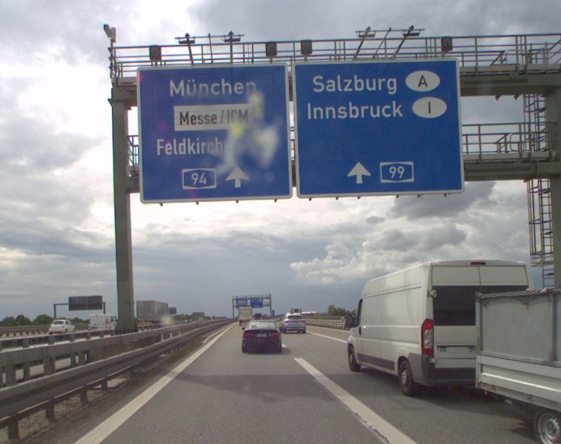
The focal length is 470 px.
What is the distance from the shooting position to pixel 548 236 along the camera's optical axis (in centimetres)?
1738

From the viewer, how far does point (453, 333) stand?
291 inches

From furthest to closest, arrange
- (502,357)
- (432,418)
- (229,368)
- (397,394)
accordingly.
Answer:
(229,368) → (397,394) → (432,418) → (502,357)

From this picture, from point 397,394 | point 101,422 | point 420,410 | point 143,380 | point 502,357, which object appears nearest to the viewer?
point 502,357

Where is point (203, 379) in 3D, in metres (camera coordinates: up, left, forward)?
(-3.71, 1.86, 10.83)

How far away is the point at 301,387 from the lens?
31.5 ft

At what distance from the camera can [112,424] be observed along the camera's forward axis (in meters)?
6.23

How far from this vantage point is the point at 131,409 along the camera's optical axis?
24.0ft

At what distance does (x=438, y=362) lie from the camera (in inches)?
287

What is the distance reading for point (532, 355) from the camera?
5.34 m

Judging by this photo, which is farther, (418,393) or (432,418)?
(418,393)

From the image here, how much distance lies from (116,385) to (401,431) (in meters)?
6.76

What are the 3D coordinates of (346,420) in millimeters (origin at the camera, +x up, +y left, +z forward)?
(-2772, -939, 6436)

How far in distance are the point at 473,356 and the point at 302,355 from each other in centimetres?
1055

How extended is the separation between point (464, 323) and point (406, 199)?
954cm

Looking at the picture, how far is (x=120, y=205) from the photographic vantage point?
50.0ft

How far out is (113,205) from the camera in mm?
15039

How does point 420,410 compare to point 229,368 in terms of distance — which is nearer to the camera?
point 420,410

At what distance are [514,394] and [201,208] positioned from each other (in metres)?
11.2

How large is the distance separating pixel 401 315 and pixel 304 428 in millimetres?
3715

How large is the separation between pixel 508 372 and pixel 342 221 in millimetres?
10176

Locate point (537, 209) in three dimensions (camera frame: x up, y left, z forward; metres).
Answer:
(0.35, -9.25, 18.34)
